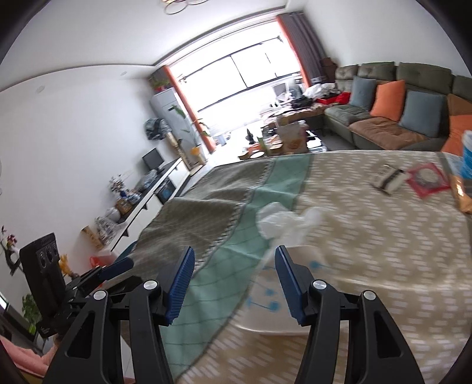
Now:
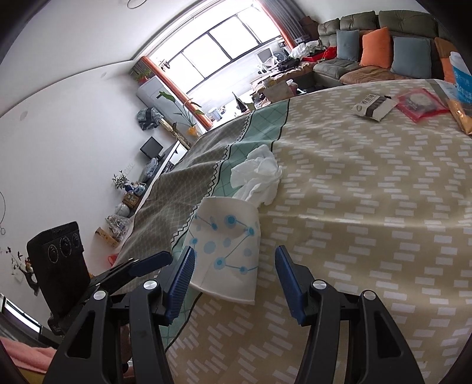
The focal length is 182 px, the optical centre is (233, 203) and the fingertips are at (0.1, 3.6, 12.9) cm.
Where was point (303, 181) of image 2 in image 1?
[322, 241]
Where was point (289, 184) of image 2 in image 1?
[309, 242]
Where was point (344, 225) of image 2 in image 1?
[353, 285]
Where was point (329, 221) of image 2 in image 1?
[341, 281]
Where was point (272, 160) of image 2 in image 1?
[297, 217]
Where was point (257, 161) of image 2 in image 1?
[287, 216]
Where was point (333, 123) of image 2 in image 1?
[352, 189]
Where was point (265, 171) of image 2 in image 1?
[292, 227]
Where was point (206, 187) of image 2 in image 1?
[224, 225]
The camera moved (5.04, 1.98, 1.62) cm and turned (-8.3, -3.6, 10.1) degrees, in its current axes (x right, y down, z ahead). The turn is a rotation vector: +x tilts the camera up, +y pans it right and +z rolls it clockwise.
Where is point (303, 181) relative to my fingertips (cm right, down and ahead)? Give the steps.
Same point in image 1: (322, 241)
Lens distortion: too large to triangulate
Depth by eye ≈ 16.9 cm
Right of the camera ≈ 7.0 cm
Down from the camera ≈ -2.2 cm
From the fingertips = (right, down, depth) - fingertips = (7.0, -2.2, 16.9) - (0.1, 3.6, 12.9) = (6.9, -5.8, 4.0) cm
Would the fingertips close on that exact spot? no
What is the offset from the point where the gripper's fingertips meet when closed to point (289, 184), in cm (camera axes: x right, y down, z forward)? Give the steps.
Same point in image 1: (309, 242)
Lens distortion: too large to triangulate
Depth by eye ≈ 18.0 cm
Right of the camera ≈ 5.8 cm
Down from the camera ≈ -2.0 cm
From the fingertips = (right, down, depth) - fingertips = (5.8, -2.0, 18.0) - (0.1, 3.6, 12.9) = (5.7, -5.6, 5.1) cm
Would the fingertips close on that exact spot? no
